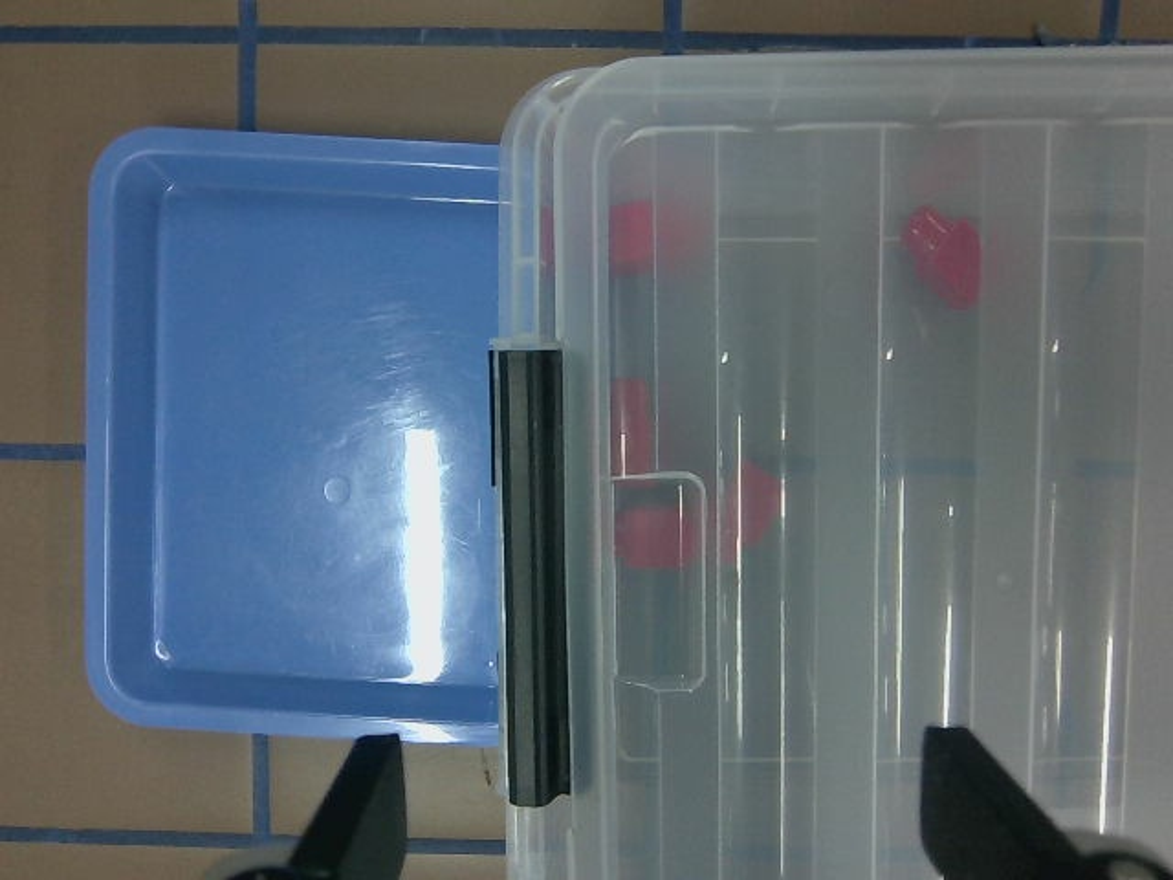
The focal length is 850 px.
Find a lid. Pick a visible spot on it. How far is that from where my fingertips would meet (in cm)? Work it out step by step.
Where the fingertips would meet: at (657, 748), depth ≈ 16.0 cm
Lid: at (290, 530), depth ≈ 48.8 cm
Ahead = object depth - fingertip depth = 48.8 - 16.0 = 32.8 cm
Right of the fingertips ≈ -18.5 cm
Down from the fingertips ≈ -0.7 cm
Distance = √(ahead² + right² + down²) = √(32.8² + (-18.5)² + (-0.7)²) = 37.7 cm
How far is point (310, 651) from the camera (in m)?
0.493
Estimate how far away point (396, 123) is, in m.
0.471
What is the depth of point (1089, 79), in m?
0.281
